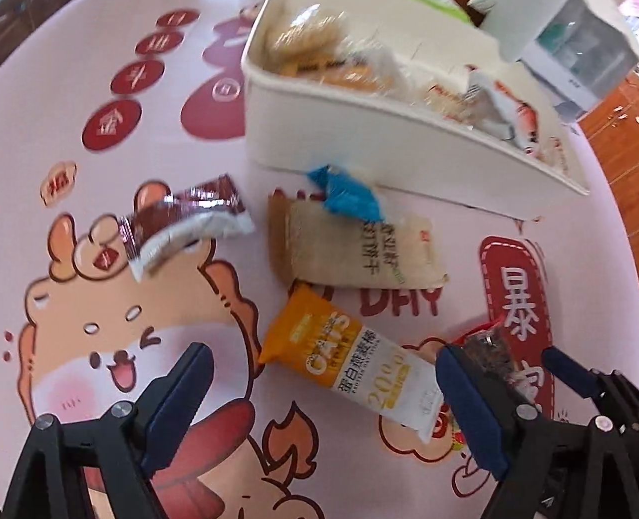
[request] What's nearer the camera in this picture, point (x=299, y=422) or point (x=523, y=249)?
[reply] point (x=299, y=422)
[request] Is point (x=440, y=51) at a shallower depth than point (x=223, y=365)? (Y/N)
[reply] N
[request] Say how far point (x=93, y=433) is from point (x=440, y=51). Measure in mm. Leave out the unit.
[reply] 454
